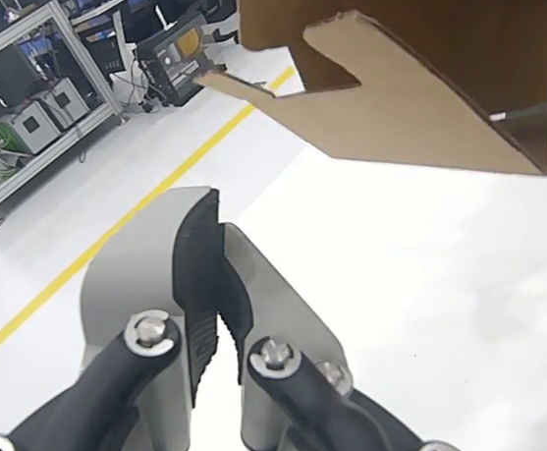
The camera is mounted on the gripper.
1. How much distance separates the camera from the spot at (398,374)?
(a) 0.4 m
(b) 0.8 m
a
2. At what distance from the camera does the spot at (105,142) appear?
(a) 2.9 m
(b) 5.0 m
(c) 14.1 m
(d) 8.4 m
a
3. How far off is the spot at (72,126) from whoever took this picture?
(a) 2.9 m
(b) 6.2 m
a
